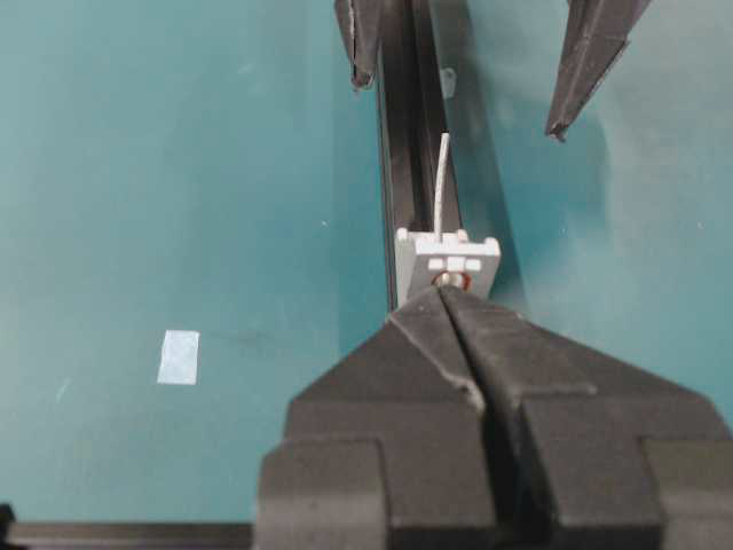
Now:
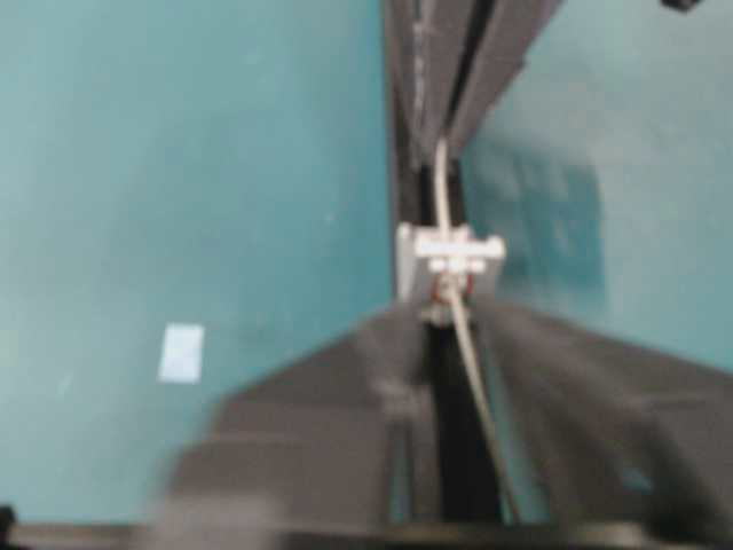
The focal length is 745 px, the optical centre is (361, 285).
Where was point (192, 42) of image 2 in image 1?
[182, 53]
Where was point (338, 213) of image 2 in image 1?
[332, 217]
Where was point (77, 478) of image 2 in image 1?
[76, 483]
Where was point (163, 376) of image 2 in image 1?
[161, 379]
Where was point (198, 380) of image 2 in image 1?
[196, 383]
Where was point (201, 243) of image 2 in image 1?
[195, 248]
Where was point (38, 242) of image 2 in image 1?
[31, 250]
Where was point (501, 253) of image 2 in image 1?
[499, 244]
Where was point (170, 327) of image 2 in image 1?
[167, 332]
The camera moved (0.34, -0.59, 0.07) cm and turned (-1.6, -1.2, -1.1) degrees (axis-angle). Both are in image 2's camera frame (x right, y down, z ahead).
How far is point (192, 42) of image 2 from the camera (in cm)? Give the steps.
Same point in image 1: (182, 53)
Lens distortion: small
Corrected for the turn = (182, 53) rotated by (1.6, 1.2, 1.1) degrees = (202, 28)
Disparity in y = 28 - 42 = -14 px
Pixels from centre = 28 - 285 = -257 px
Depth = (focal length * move down - pixels from centre * move ahead) / disparity = (745 * (-0.59) - (-257) * 0.07) / (-14) = (-439.55 - (-17.99)) / (-14) = -421.56 / (-14) = 30.1 cm
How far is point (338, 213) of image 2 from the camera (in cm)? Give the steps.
Same point in image 1: (332, 217)
Lens distortion: small
Corrected for the turn = (332, 217) rotated by (1.6, 1.2, 1.1) degrees = (349, 196)
Disparity in y = 196 - 213 = -17 px
Pixels from centre = 196 - 285 = -89 px
Depth = (focal length * move down - pixels from centre * move ahead) / disparity = (745 * (-0.59) - (-89) * 0.07) / (-17) = (-439.55 - (-6.23)) / (-17) = -433.32 / (-17) = 25.5 cm
